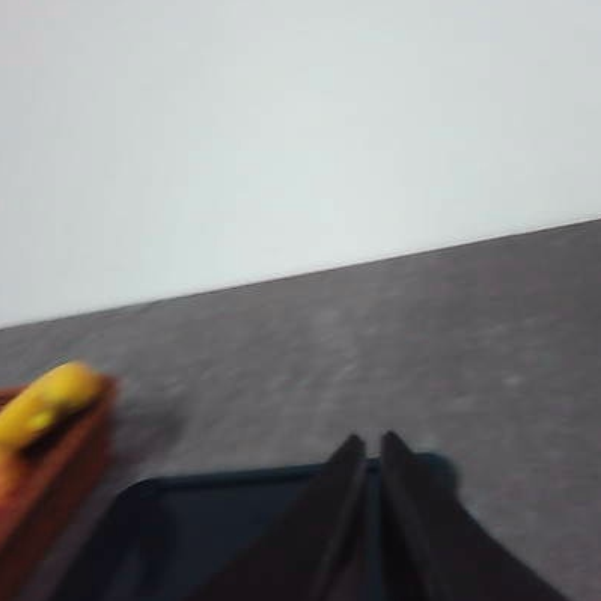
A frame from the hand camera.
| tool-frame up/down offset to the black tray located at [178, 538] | down: 259 millimeters |
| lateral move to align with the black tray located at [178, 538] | left: 133 millimeters |
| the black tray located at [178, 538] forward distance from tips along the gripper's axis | 277 millimeters |
